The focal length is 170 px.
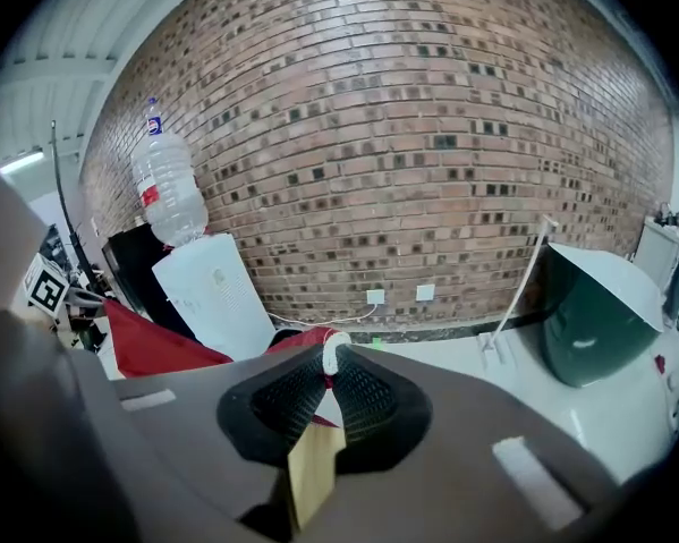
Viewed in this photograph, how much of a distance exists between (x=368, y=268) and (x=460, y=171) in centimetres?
55.8

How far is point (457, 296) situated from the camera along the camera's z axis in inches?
32.01

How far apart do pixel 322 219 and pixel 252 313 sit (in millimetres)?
578

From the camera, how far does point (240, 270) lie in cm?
73.1

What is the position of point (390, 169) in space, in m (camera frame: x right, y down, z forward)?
(0.192, -0.373, 0.559)

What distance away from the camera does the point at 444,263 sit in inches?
28.67

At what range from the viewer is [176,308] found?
2.017ft

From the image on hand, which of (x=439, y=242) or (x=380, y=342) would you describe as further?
(x=380, y=342)

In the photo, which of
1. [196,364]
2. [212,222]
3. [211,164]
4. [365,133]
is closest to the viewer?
[196,364]

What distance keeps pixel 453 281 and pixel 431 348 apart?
0.453 m

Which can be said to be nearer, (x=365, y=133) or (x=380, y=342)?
(x=365, y=133)

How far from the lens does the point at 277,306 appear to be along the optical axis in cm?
104.4

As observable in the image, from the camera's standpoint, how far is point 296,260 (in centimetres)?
83.1

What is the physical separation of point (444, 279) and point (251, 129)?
1.101 meters

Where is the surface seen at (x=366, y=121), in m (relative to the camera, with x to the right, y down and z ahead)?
(0.102, -0.522, 0.476)

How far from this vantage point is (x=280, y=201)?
0.678 metres

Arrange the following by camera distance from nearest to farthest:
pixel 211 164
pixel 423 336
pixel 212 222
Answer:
pixel 211 164
pixel 212 222
pixel 423 336

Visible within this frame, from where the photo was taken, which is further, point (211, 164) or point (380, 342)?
point (380, 342)

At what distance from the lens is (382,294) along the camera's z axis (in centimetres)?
86.9

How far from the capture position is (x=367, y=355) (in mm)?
94

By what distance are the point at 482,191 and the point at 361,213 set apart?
1.679 feet

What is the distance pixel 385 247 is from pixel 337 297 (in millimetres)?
378

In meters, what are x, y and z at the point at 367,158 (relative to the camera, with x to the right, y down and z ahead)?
(0.107, -0.411, 0.547)
